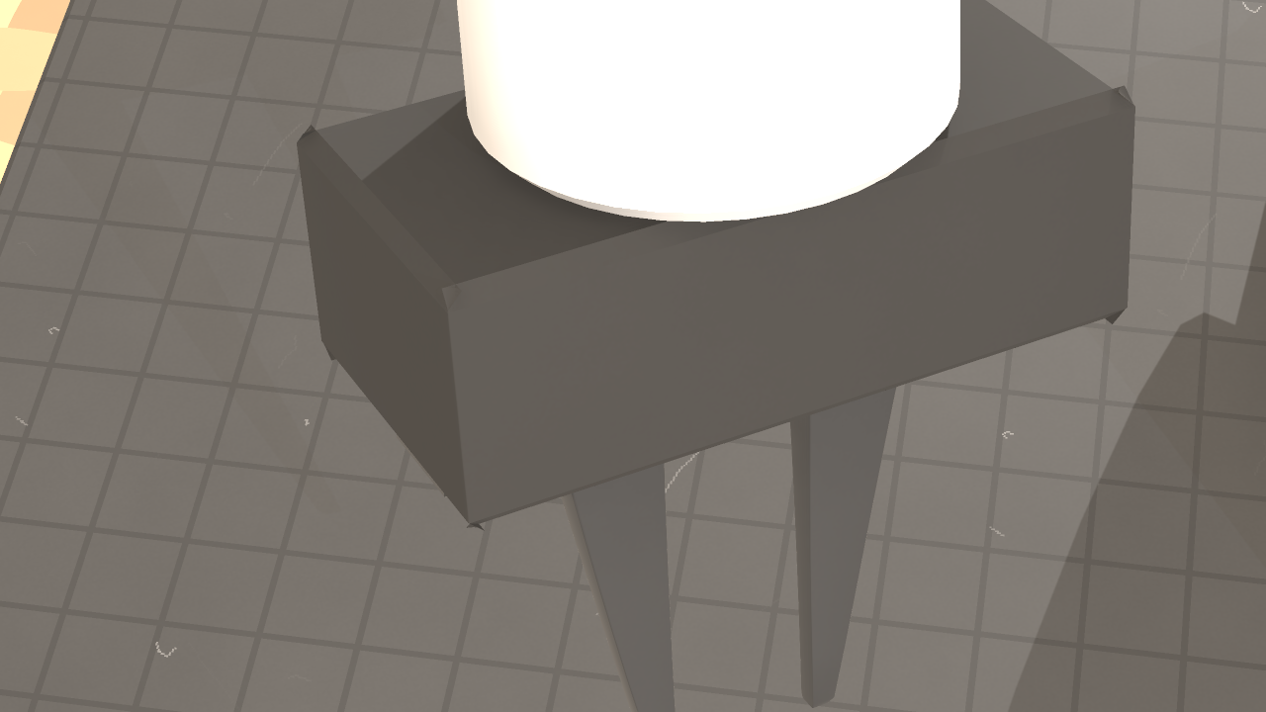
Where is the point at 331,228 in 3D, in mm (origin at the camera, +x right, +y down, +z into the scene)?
(-41, -17, 421)

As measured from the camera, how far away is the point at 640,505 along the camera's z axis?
0.445 meters

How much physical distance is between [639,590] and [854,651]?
14.3cm

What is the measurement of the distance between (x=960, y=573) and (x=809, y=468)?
0.149 meters

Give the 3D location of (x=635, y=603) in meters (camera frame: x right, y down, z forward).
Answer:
(0.000, 0.037, 0.455)

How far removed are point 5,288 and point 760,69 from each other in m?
0.310

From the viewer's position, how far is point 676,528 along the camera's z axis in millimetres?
608

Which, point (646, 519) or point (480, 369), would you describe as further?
point (646, 519)

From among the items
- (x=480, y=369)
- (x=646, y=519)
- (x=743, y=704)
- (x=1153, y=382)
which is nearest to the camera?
(x=480, y=369)

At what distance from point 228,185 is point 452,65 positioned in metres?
0.058

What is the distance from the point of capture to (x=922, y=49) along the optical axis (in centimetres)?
39.5

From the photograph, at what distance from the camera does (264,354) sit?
63.9 centimetres

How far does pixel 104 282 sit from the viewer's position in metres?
0.653

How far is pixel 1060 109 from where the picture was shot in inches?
16.44

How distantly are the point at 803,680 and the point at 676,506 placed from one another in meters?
0.131

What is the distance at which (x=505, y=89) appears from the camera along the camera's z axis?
0.397 meters

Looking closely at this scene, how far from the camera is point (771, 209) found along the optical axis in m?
0.393

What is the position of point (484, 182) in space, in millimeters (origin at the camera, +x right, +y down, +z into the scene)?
(-20, -23, 408)

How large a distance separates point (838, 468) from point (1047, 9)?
0.258 metres

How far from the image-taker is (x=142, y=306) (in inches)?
25.52

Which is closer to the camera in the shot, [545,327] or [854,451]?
[545,327]

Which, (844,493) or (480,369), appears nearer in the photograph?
(480,369)

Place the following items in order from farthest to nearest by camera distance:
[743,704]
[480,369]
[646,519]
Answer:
[743,704]
[646,519]
[480,369]
